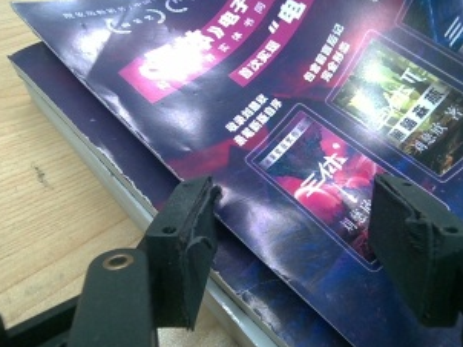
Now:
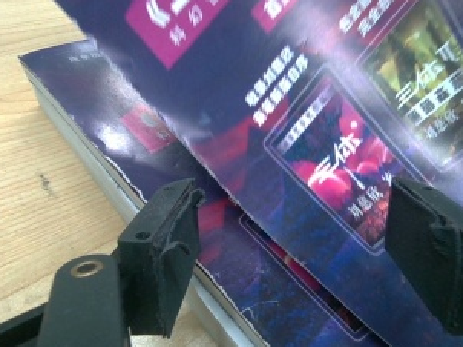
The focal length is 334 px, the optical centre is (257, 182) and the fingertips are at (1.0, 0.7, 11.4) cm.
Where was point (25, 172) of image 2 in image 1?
[20, 166]
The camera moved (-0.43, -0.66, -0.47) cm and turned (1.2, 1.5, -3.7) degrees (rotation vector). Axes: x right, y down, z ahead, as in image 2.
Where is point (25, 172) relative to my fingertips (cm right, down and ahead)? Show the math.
Match in image 1: (20, 166)
Lens distortion: small
Corrected for the turn = (20, 166) rotated by (-1.2, -1.5, 3.7) degrees = (8, 157)
Shift in x = 8 - 25 = -17 px
Pixels from centre = 8 - 257 = -249 px
Depth = (focal length × move right - pixels from centre × move ahead) / shift = (334 × (-0.43) - (-249) × (-0.47)) / (-17) = (-143.62 - 117.03) / (-17) = -260.65 / (-17) = 15.3 cm
Right of the camera ≈ -10.8 cm
Down from the camera ≈ -0.5 cm
Offset = (right, down, depth) - fingertips = (-10.8, -0.5, 15.3) - (1.0, 0.7, 11.4) = (-11.8, -1.2, 3.9) cm
Between the fingers? no
